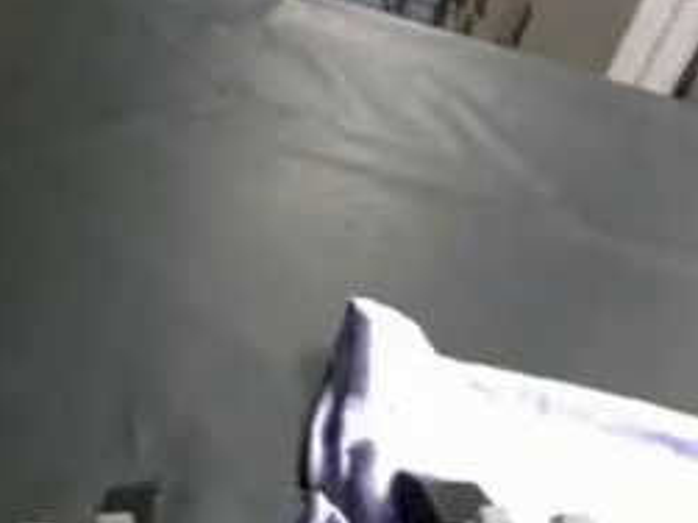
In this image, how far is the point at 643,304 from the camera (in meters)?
0.393

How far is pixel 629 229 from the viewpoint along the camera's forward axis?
0.448 meters

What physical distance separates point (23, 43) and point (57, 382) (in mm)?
207

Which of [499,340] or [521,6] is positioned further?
[521,6]

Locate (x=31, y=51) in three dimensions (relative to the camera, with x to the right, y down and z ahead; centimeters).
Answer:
(-14.1, -9.3, 39.4)

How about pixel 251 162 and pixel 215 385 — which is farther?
pixel 251 162

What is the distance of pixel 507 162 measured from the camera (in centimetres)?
46.1

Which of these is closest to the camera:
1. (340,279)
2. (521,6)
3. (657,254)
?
(340,279)

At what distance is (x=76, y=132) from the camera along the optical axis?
355mm

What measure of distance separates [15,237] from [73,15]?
0.605 feet

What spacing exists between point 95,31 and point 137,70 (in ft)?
0.123

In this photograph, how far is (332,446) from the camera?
0.258 meters

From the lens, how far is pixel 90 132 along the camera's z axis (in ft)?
1.174

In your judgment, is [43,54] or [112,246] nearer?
[112,246]

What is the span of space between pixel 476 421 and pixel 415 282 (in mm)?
75

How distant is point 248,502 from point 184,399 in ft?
0.127

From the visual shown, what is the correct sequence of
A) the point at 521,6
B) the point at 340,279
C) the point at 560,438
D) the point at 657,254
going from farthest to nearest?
1. the point at 521,6
2. the point at 657,254
3. the point at 340,279
4. the point at 560,438

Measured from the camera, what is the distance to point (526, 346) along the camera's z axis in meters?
0.340

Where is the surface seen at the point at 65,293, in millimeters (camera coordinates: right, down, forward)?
(-89, 10, 278)

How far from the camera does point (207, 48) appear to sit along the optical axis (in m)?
0.455

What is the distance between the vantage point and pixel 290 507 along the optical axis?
0.794 feet

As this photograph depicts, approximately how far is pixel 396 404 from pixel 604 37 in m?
1.247

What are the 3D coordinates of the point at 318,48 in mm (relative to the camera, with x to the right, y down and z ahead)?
(-18, -115, 500)
